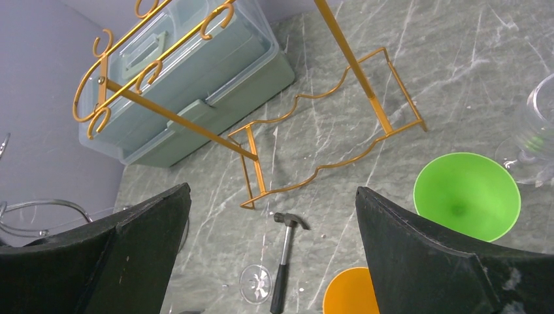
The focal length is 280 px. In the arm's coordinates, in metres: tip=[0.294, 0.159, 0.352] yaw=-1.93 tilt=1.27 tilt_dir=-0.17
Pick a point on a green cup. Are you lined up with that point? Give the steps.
Green cup: at (466, 192)
Where the gripper would land if it went straight down: (393, 235)
Error right in the picture ≈ 0.100 m
Error up in the picture ≈ 0.039 m
Picture right, in the arm's axes = (cos(yaw), sin(yaw)) = (cos(-1.93), sin(-1.93)) = (-0.352, -0.936)
Picture up, in the arm's axes = (-sin(yaw), cos(yaw)) = (0.936, -0.352)
Move = error right · picture right + error up · picture up = 0.100 · (-0.352, -0.936) + 0.039 · (0.936, -0.352) = (0.001, -0.107) m
New position = tip + move = (0.294, 0.159) + (0.001, -0.107) = (0.295, 0.052) m
Length of the move = √(0.001² + (-0.107)²) = 0.107 m
Lined up (within 0.02 m)? 0.107 ≥ 0.02, so no
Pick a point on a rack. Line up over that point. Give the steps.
Rack: at (106, 84)
Where the gripper would land if it went straight down: (393, 235)
Error right in the picture ≈ -0.210 m
Error up in the picture ≈ 0.137 m
Picture right, in the arm's axes = (cos(yaw), sin(yaw)) = (cos(-1.93), sin(-1.93)) = (-0.352, -0.936)
Picture up, in the arm's axes = (-sin(yaw), cos(yaw)) = (0.936, -0.352)
Move = error right · picture right + error up · picture up = -0.210 · (-0.352, -0.936) + 0.137 · (0.936, -0.352) = (0.202, 0.148) m
New position = tip + move = (0.294, 0.159) + (0.202, 0.148) = (0.496, 0.307) m
Length of the move = √(0.202² + 0.148²) = 0.250 m
Lined up to begin with (within 0.02 m)? 0.250 ≥ 0.02, so no
